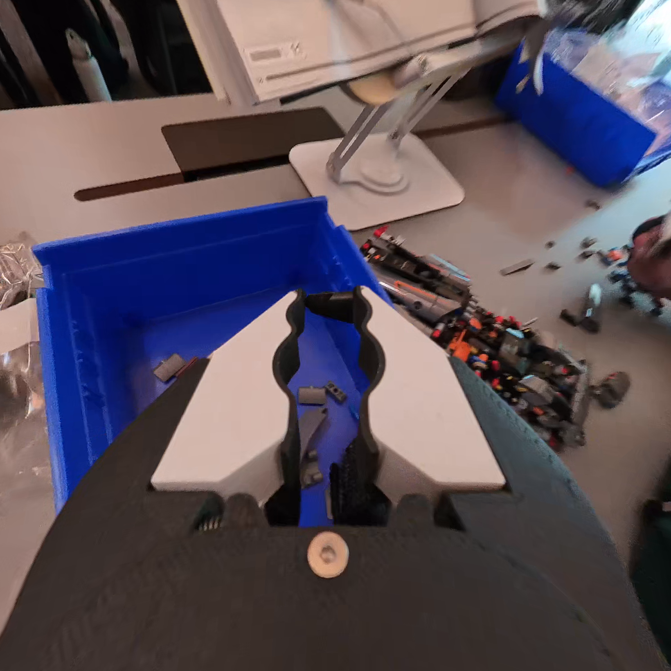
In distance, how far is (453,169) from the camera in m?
0.515

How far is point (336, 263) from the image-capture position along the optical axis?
0.286 metres

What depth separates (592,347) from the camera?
1.316 ft

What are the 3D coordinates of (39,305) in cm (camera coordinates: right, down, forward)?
(-17.5, -1.9, 19.1)

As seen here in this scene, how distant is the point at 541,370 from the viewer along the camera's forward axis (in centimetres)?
32.7

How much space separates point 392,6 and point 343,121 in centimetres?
29.7

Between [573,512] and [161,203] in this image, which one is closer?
[573,512]

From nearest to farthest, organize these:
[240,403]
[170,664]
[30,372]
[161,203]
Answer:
[170,664], [240,403], [30,372], [161,203]

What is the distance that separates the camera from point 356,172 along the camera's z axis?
1.482 feet

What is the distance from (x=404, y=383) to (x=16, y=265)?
31.8 centimetres

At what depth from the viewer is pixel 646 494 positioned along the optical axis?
32.8 cm

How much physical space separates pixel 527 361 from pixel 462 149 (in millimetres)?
403

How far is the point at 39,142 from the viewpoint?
376 mm

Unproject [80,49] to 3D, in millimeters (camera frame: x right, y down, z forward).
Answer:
(-1039, -1170, 1289)

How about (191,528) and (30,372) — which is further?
(30,372)

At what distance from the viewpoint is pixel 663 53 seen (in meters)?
0.563

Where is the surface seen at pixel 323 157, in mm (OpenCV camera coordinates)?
(-18, -253, 458)

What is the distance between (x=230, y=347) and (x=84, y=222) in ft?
1.176

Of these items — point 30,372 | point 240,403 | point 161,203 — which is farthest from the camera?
point 161,203

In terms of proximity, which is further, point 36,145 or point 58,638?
point 36,145

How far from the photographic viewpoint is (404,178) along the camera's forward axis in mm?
466

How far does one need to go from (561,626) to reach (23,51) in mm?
2625

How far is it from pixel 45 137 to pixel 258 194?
0.846ft
